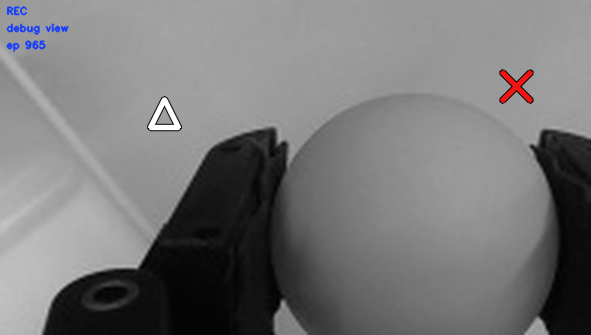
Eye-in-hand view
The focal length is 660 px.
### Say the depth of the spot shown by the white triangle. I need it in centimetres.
28.5 cm

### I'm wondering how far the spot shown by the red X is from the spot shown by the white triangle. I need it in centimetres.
15.2 cm

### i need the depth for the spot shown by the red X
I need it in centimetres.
27.5 cm

